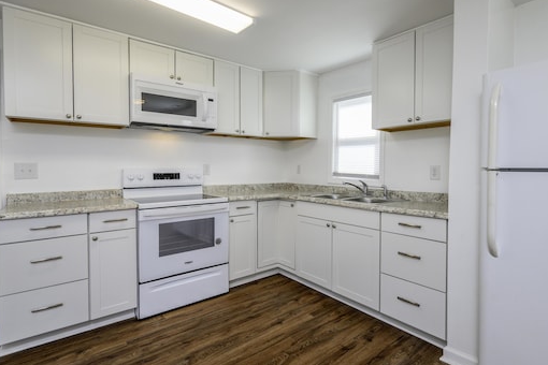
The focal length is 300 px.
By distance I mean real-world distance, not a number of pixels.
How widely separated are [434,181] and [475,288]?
1031mm

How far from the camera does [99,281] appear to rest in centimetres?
223

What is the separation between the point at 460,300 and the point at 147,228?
2234 millimetres

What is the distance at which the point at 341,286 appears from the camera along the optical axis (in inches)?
103

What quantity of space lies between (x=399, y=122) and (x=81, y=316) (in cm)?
283

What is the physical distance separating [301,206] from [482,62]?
1.87m

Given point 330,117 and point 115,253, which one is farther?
point 330,117

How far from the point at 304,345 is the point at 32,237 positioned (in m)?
1.93

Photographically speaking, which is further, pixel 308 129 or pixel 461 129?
pixel 308 129

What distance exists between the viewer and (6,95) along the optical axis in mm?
2078

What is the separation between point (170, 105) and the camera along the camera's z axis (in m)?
2.67

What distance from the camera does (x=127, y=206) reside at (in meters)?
2.29

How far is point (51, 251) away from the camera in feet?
6.70

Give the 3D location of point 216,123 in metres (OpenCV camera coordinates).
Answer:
(-0.56, -0.58, 2.90)

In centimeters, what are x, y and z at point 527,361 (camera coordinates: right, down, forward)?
(124, 87, 144)

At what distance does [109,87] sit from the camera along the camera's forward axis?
2439 mm

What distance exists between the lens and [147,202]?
2.54 metres

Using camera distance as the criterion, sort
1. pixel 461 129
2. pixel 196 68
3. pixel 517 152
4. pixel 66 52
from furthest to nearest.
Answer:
pixel 196 68 > pixel 66 52 > pixel 461 129 > pixel 517 152

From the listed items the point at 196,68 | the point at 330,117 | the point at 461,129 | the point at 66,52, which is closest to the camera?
the point at 461,129

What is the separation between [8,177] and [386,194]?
317cm

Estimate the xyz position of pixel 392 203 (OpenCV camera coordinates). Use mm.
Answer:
(1040, 179, 2559)

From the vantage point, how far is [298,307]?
2.57m
